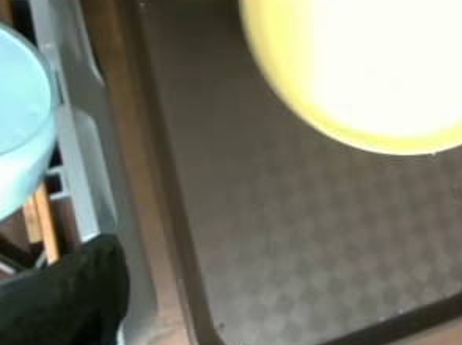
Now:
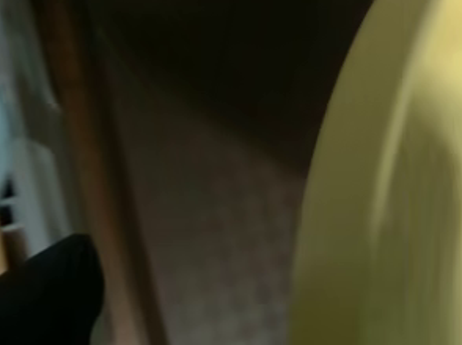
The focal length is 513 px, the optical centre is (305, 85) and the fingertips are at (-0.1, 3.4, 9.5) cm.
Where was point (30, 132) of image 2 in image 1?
[76, 101]
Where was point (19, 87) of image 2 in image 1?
[65, 55]
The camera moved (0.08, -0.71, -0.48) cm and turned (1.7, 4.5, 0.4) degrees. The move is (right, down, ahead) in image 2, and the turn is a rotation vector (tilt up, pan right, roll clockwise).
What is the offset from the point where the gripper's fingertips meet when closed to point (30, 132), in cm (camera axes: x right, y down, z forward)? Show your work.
Same point in image 1: (76, 101)
Lens distortion: small
Corrected for the turn = (76, 101) rotated by (-1.7, -4.5, -0.4) degrees = (26, 119)
Shift in y = 119 - 132 = -13 px
Pixels from centre = 119 - 85 = 34 px
Depth = (focal length * move down - pixels from centre * move ahead) / shift = (513 * (-0.71) - 34 * (-0.48)) / (-13) = (-364.23 - (-16.32)) / (-13) = -347.91 / (-13) = 26.8 cm
Right of the camera = (x - centre x) * depth / focal length = (30 - 305) * 26.8 / 513 = -14.4 cm
Down from the camera = (y - centre y) * depth / focal length = (132 - 85) * 26.8 / 513 = 2.5 cm
From the fingertips = (right, down, depth) - fingertips = (-14.4, 2.5, 26.8) - (-0.1, 3.4, 9.5) = (-14.3, -0.9, 17.3) cm
Would the fingertips close on that exact spot? no
